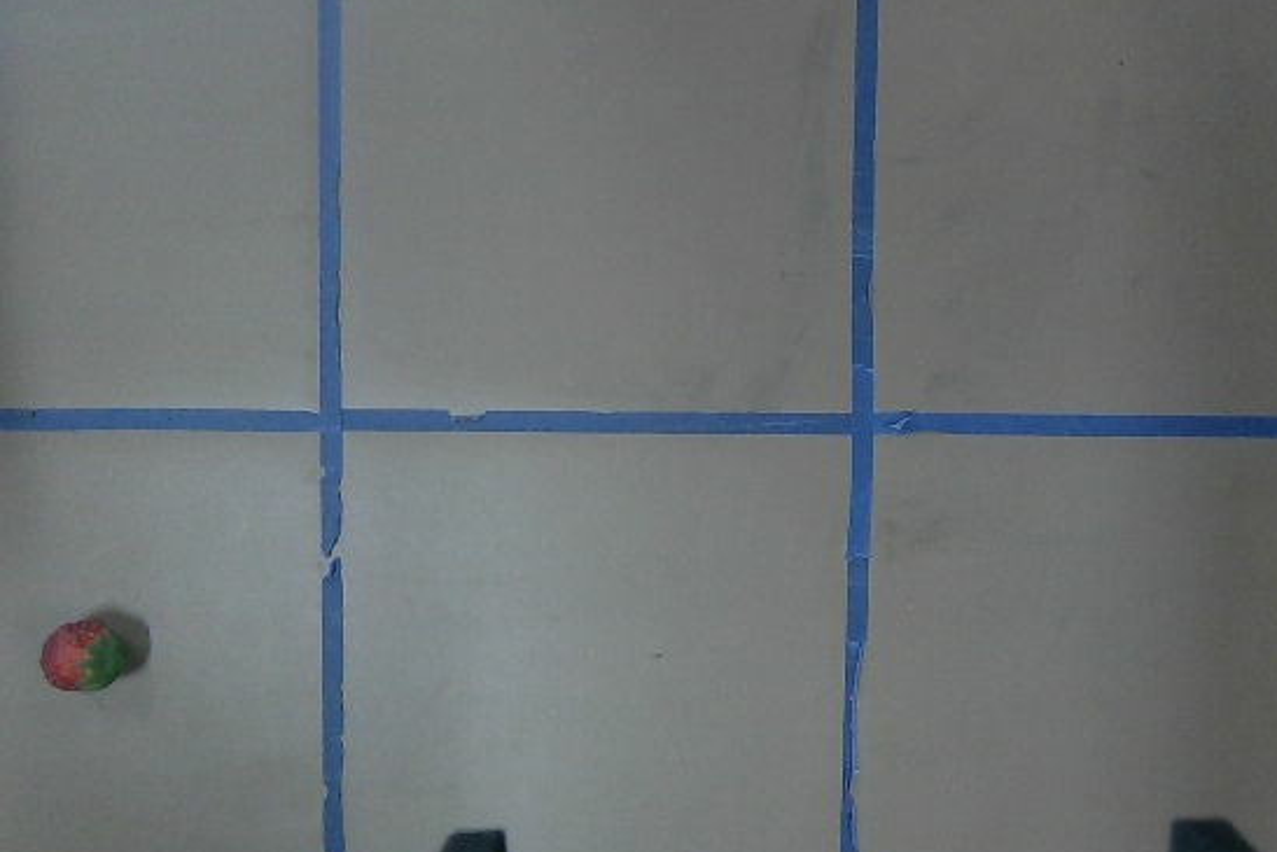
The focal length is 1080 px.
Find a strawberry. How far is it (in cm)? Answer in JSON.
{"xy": [85, 654], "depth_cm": 48.0}
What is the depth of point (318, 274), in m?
0.494
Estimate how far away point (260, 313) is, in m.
0.495
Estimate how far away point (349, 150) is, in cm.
49.1
